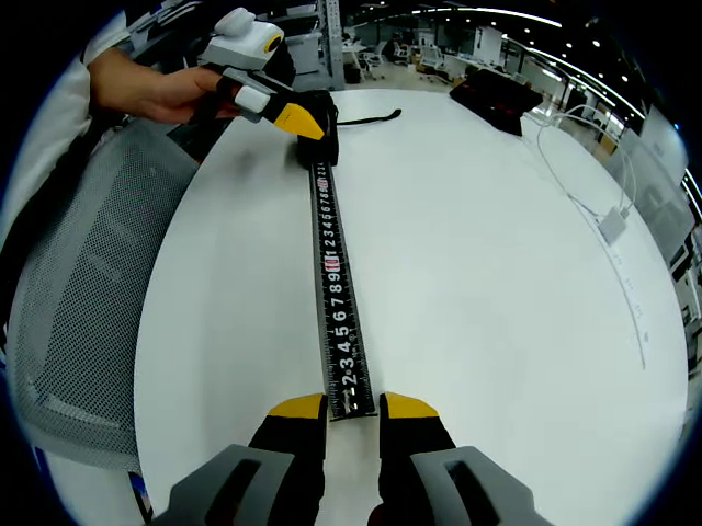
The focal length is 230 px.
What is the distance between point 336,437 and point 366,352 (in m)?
0.06

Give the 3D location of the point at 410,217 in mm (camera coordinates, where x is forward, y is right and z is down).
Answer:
(199, 50, -54)

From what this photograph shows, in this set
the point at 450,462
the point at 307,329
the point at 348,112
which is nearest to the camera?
the point at 450,462

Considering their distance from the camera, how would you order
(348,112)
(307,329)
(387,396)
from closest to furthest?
(387,396)
(307,329)
(348,112)

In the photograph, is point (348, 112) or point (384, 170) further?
point (348, 112)

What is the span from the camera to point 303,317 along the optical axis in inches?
6.17

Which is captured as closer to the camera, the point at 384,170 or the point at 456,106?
the point at 384,170

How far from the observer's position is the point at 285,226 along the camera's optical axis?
19.9 centimetres

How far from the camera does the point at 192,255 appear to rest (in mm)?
188

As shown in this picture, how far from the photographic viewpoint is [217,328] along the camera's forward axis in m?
0.15

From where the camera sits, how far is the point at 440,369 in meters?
0.14

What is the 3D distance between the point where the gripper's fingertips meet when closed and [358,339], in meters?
0.03

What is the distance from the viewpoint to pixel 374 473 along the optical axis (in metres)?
0.10

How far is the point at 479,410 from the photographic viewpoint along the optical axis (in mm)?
120

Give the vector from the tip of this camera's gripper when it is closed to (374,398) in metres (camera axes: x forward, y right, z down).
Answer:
(0.004, 0.008, 0.013)

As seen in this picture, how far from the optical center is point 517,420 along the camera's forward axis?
0.11 m

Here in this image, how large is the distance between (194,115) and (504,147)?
0.45 m

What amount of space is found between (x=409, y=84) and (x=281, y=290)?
12.074 ft

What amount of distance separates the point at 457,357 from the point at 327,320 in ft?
0.30

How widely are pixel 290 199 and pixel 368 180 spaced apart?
0.272ft

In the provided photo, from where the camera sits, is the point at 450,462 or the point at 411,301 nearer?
the point at 450,462

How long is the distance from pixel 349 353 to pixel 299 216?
0.438ft

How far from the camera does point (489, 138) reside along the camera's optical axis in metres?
0.29

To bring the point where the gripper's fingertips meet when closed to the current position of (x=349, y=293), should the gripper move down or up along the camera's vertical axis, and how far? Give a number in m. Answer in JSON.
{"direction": "up", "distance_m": 0.051}

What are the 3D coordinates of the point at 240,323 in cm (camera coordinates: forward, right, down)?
(15.5, -8.5, 3.4)

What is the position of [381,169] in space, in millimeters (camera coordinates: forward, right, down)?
(237, 29, -121)

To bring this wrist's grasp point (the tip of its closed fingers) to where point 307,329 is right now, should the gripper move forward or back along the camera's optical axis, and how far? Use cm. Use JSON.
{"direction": "forward", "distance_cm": 2.7}
